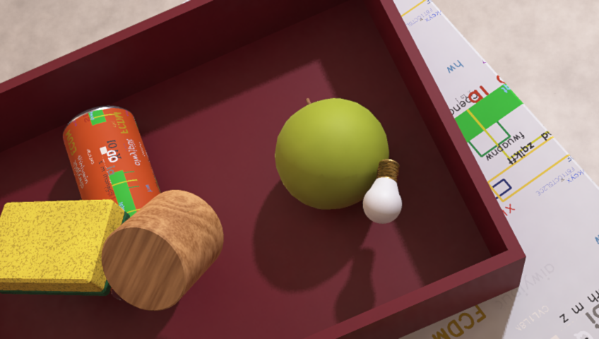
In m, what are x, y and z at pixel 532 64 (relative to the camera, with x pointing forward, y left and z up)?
(1.633, -0.415, 0.187)

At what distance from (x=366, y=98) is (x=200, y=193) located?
140 millimetres

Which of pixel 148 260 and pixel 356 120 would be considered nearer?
pixel 148 260

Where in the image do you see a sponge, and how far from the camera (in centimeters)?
(56, 246), 58.9 centimeters

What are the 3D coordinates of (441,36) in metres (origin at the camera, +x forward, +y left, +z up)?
(0.682, -0.106, 0.099)

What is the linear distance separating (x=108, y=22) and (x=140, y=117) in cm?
117.6

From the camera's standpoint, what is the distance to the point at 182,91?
69.9 centimetres

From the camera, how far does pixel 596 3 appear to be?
5.427ft

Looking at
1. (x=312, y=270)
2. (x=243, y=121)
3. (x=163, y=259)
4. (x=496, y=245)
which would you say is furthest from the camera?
(x=243, y=121)

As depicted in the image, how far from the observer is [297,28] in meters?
0.701

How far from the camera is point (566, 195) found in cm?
62.3

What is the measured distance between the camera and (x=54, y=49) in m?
1.815

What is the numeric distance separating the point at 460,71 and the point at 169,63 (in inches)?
8.49

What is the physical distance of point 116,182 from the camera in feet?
2.039

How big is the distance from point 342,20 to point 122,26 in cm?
118.6

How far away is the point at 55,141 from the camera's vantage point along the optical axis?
0.702m

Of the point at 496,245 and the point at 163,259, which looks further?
the point at 496,245

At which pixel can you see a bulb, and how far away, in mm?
[383,194], 570 mm

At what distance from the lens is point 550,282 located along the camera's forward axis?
1.982 ft
